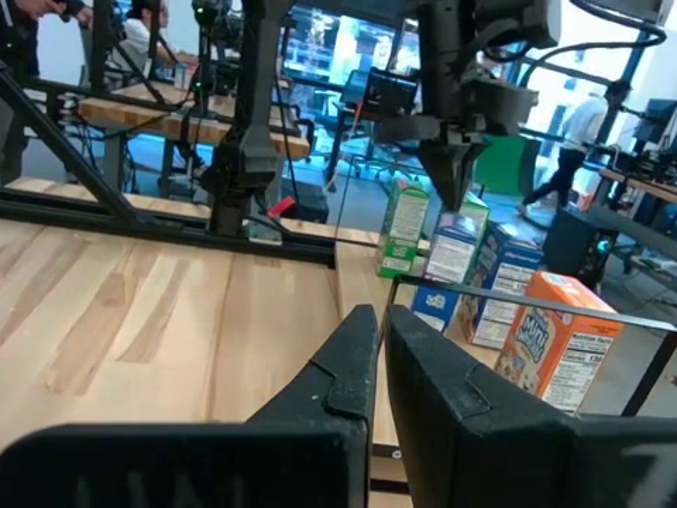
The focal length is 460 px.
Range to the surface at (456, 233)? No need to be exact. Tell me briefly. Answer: I'd estimate 446 millimeters.
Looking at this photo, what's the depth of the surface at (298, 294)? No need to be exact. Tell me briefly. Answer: It's 619 millimeters away.
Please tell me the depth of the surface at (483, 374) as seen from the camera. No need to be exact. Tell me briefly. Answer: 71 millimeters.
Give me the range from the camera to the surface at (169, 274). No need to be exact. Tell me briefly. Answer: Depth: 593 millimeters.
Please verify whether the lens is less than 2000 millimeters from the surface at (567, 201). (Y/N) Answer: N.
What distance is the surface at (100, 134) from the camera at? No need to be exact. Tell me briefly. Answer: Estimated at 1710 millimeters.
